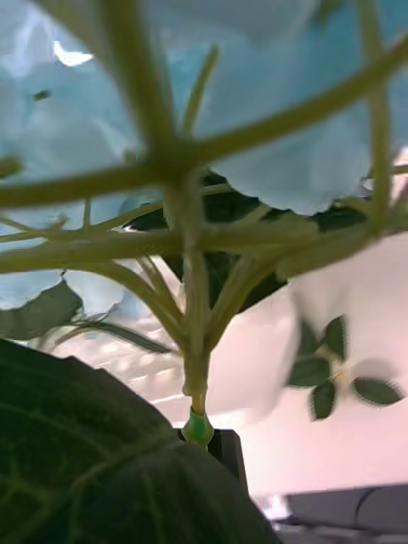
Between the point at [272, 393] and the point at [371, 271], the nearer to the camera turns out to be the point at [371, 271].
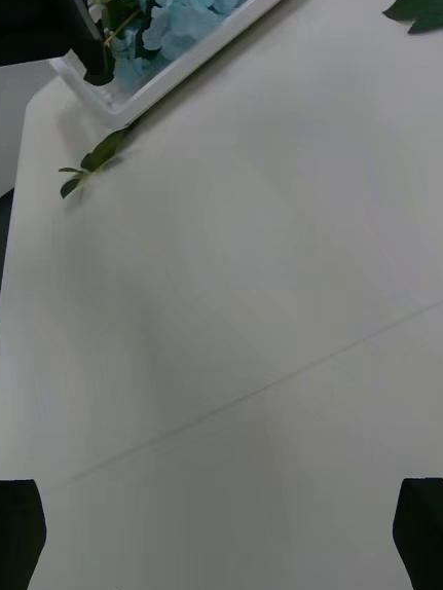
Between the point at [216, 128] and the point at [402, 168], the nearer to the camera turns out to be the point at [402, 168].
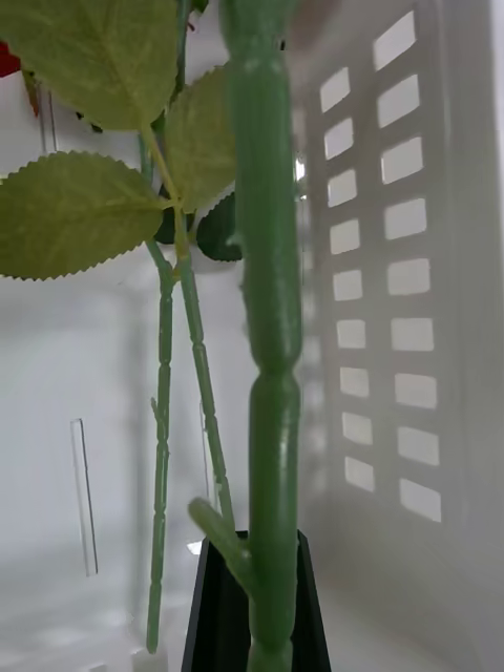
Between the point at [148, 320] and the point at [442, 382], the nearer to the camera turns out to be the point at [442, 382].
